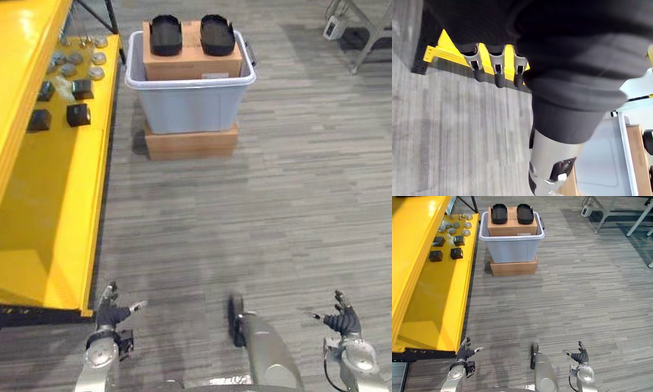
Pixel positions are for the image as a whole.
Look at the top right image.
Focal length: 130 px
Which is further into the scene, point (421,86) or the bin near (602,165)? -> bin near (602,165)
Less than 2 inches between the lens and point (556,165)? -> No
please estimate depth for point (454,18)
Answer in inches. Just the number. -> 2.8
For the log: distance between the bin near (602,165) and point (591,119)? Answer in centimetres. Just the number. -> 90.1
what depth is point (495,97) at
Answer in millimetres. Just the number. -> 746
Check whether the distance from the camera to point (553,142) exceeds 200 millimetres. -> No
